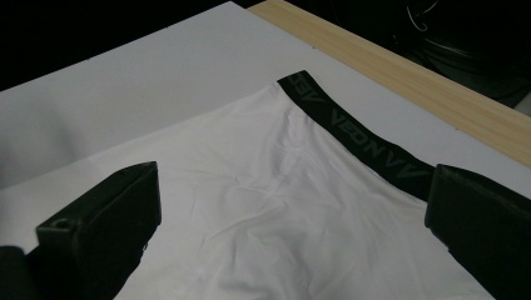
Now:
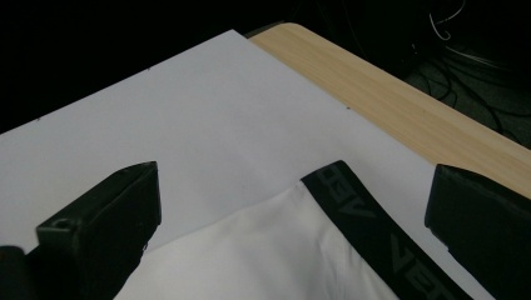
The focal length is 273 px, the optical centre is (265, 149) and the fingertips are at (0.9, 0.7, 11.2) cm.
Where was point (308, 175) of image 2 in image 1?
[281, 79]
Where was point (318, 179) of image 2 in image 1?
[289, 81]
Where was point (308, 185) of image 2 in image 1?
[281, 84]
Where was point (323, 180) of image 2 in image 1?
[292, 82]
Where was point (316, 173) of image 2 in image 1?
[287, 78]
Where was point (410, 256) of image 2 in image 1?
[343, 118]
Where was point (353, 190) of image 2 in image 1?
[311, 87]
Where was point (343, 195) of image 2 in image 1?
[304, 90]
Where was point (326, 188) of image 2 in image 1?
[293, 86]
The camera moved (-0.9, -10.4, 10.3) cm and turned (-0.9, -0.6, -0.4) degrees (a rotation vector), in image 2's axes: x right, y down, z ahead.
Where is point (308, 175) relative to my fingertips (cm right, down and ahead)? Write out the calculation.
In image 1: (281, 79)
Lens distortion: small
Corrected for the turn = (281, 79) rotated by (0.9, 0.6, 0.4) degrees = (284, 74)
Shift in y = 74 − 175 = -101 px
Pixels from centre = 74 − 149 = -75 px
Depth = (focal length × move down − pixels from centre × move ahead) / shift = (273 × (-10.4) − (-75) × 10.3) / (-101) = (-2839.2 − (-772.5)) / (-101) = -2066.7 / (-101) = 20.5 cm
Right of the camera = (x − centre x) × depth / focal length = (308 − 265) × 20.5 / 273 = 3.2 cm
Down from the camera = (y − centre y) × depth / focal length = (175 − 149) × 20.5 / 273 = 2.0 cm
From the fingertips = (right, down, depth) − fingertips = (3.2, 2.0, 20.5) − (0.9, 0.7, 11.2) = (2.3, 1.3, 9.3) cm
Between the fingers? no
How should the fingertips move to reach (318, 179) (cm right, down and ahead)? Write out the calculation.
In image 1: (289, 81)
Lens distortion: small
Corrected for the turn = (289, 81) rotated by (0.9, 0.6, 0.4) degrees = (292, 77)
Shift in y = 77 − 179 = -102 px
Pixels from centre = 77 − 149 = -72 px
Depth = (focal length × move down − pixels from centre × move ahead) / shift = (273 × (-10.4) − (-72) × 10.3) / (-102) = (-2839.2 − (-741.6)) / (-102) = -2097.6 / (-102) = 20.6 cm
Right of the camera = (x − centre x) × depth / focal length = (318 − 265) × 20.6 / 273 = 4.0 cm
Down from the camera = (y − centre y) × depth / focal length = (179 − 149) × 20.6 / 273 = 2.3 cm
From the fingertips = (right, down, depth) − fingertips = (4.0, 2.3, 20.6) − (0.9, 0.7, 11.2) = (3.1, 1.6, 9.4) cm
Between the fingers? no
